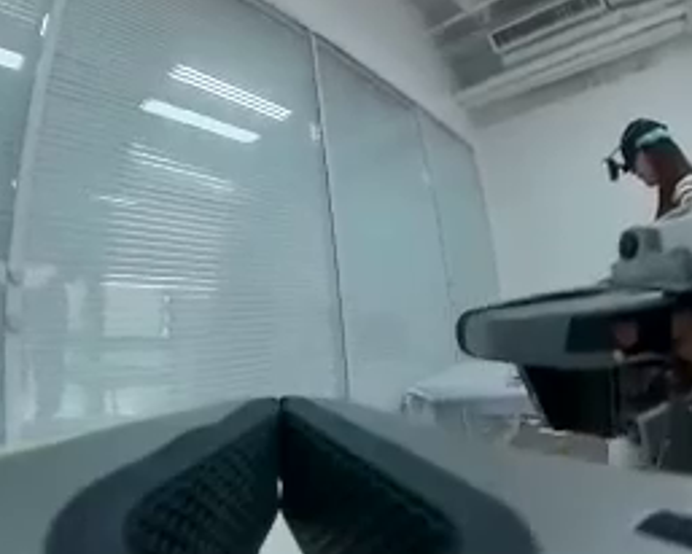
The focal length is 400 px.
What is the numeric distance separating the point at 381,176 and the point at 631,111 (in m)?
2.294

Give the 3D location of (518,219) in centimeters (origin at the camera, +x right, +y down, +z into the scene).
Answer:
(129.0, -40.0, 296.4)

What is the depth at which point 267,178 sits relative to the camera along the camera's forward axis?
1.168m

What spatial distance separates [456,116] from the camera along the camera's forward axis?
9.396 feet

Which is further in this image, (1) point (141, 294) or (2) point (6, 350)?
(1) point (141, 294)

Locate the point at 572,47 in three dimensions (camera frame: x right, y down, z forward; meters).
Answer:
(1.657, -1.538, 2.454)

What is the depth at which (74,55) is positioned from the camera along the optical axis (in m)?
0.703

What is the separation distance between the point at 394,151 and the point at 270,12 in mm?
875

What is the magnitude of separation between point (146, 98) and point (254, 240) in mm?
477

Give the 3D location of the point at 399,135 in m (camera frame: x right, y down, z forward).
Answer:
(0.285, -0.702, 1.970)

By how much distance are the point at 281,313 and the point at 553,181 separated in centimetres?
256.7

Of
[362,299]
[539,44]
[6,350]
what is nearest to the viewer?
[6,350]

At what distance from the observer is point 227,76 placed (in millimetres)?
1082

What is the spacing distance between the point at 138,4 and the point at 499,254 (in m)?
2.794

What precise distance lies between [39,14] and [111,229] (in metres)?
0.544

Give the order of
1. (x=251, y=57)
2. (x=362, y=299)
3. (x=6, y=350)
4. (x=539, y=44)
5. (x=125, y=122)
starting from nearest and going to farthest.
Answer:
(x=6, y=350), (x=125, y=122), (x=251, y=57), (x=362, y=299), (x=539, y=44)

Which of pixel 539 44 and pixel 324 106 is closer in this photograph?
pixel 324 106

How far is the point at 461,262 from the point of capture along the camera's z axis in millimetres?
2343

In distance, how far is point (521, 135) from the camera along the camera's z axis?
9.832 ft

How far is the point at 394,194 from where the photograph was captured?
1797 millimetres

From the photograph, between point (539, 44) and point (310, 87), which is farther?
point (539, 44)

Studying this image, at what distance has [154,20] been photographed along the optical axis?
886 mm

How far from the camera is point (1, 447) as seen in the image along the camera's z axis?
55.6 centimetres
